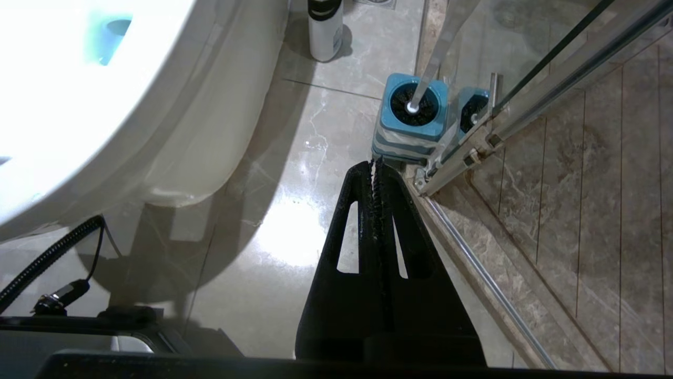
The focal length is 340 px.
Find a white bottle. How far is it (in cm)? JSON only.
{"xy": [325, 28], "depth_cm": 64.7}
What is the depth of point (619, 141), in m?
0.717
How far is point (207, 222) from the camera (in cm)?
66.1
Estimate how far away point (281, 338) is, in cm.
61.9
